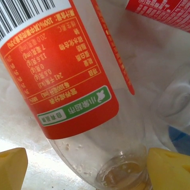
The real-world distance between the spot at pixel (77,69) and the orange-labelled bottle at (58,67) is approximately 0.3 inches.
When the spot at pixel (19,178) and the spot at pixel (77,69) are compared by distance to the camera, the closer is the spot at pixel (77,69).
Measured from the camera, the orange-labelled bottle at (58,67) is 2.4 inches away.
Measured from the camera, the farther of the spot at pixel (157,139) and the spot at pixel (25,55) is the spot at pixel (157,139).
